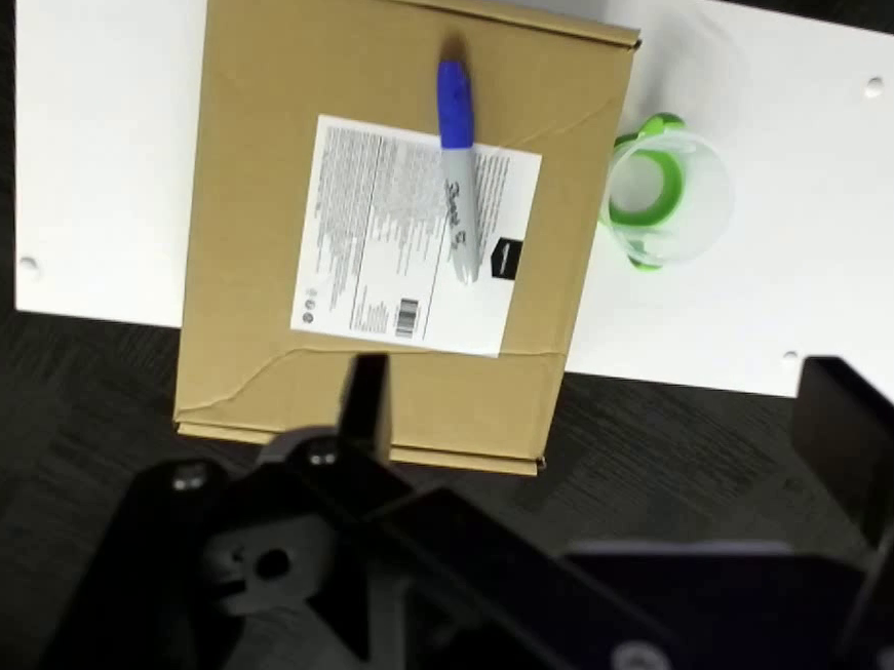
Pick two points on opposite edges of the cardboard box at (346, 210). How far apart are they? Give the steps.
True size ≈ 25.0 cm
Opposite edges: (193, 192), (592, 240)
Size in pixels = √((592 − 193)² + (240 − 192)²) = 402 px
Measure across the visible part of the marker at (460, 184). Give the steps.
True size ≈ 14.6 cm
Opposite edges: (450, 40), (468, 281)
Size in pixels = √((468 − 450)² + (281 − 40)²) = 242 px
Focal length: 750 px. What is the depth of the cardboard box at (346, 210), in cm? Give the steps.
Depth = focal length × true size ÷ size in pixels = 750 × 25.0 ÷ 402 = 46.6 cm
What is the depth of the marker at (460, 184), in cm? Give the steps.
Depth = focal length × true size ÷ size in pixels = 750 × 14.6 ÷ 242 = 45.2 cm
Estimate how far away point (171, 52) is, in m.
0.506
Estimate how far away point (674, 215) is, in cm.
57.0
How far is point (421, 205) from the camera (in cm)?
47.2
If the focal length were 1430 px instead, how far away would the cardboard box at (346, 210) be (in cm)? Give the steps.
Depth = focal length × true size ÷ size in pixels = 1430 × 25.0 ÷ 402 = 88.9 cm
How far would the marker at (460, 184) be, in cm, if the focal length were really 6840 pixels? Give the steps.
Depth = focal length × true size ÷ size in pixels = 6840 × 14.6 ÷ 242 = 412.7 cm
